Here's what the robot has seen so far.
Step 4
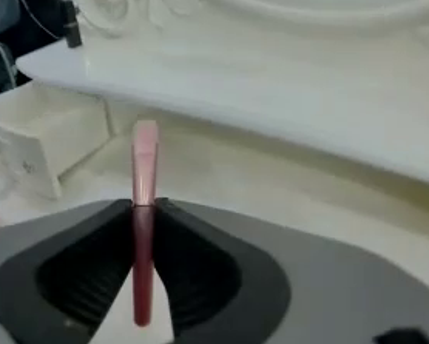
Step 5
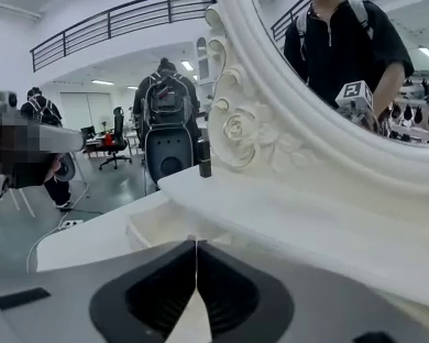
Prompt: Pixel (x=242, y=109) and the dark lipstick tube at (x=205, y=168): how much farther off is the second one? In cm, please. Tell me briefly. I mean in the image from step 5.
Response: It's 5 cm deeper.

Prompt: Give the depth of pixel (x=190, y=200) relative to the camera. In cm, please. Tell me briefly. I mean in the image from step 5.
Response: Around 26 cm.

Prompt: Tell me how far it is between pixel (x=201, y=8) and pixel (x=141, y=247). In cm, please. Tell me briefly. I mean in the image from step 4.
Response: I get 24 cm.

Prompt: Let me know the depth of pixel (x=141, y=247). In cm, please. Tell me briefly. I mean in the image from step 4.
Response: I'd estimate 11 cm.

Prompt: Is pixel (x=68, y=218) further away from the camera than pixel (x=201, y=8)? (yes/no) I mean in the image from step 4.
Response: no

